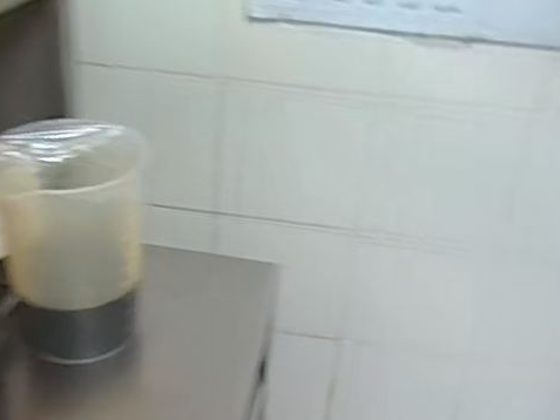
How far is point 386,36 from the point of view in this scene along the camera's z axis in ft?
4.369

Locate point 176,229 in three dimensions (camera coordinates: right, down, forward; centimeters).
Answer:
(-21.5, 4.0, 150.1)

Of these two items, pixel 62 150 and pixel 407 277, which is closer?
pixel 62 150

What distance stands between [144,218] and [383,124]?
0.516m

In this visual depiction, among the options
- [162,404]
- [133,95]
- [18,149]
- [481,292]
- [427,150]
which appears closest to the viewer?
[18,149]

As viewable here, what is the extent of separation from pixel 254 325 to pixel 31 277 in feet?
1.242

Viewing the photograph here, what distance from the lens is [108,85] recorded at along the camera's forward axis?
1278mm

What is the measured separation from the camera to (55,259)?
88.4 cm

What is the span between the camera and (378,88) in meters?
1.402

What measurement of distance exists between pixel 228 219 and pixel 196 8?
1.458ft

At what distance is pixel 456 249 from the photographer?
1600mm

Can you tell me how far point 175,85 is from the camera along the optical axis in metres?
1.351

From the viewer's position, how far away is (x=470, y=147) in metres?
1.455

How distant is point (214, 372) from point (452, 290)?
0.719m

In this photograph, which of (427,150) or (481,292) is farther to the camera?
(481,292)

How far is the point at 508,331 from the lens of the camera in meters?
1.659

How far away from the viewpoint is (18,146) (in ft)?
2.890

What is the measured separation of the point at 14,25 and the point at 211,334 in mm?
531

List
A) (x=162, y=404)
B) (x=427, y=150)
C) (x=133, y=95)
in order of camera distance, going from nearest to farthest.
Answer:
1. (x=162, y=404)
2. (x=133, y=95)
3. (x=427, y=150)

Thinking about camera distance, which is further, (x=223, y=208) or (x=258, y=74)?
(x=223, y=208)

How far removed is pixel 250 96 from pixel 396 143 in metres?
0.312

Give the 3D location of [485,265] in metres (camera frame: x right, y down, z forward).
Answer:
(0.450, 0.122, 1.597)

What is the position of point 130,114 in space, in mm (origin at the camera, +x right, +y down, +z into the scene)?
(-276, -177, 1334)
